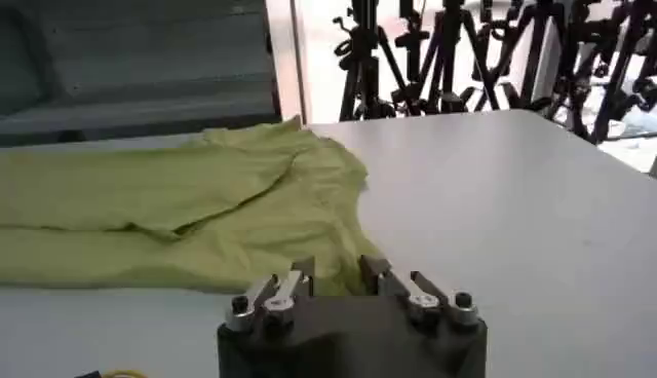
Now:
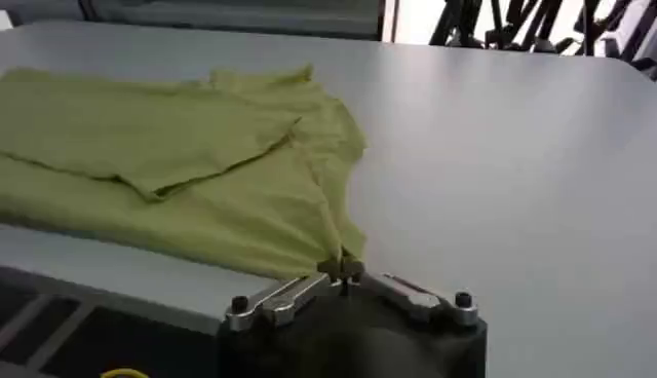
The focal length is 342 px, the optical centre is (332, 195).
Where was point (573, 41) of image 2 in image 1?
[474, 89]
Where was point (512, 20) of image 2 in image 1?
[413, 77]
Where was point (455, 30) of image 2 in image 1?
[359, 95]
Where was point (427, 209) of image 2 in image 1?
out of view
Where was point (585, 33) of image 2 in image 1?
[483, 82]
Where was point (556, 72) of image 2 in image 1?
[467, 132]
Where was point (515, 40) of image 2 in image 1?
[422, 96]
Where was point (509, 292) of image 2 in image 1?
out of view
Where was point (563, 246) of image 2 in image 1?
out of view
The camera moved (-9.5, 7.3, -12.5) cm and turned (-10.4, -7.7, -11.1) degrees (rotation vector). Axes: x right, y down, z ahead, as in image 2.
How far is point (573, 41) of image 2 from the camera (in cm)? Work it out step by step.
Same point in image 1: (474, 89)
Lens distortion: small
With the camera's turn undone = (474, 89) rotated by (10.4, 7.7, 11.1) degrees = (572, 45)
Parallax in y = 45 - 41 = 4 px, too small to triangulate
Depth by eye ≈ 112.8 cm
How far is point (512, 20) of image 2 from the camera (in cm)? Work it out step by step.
Same point in image 1: (413, 77)
Lens distortion: small
With the camera's turn undone = (413, 77) rotated by (10.4, 7.7, 11.1) degrees = (503, 20)
Parallax in x = 503 - 512 = -9 px, too small to triangulate
Depth by eye ≈ 103.7 cm
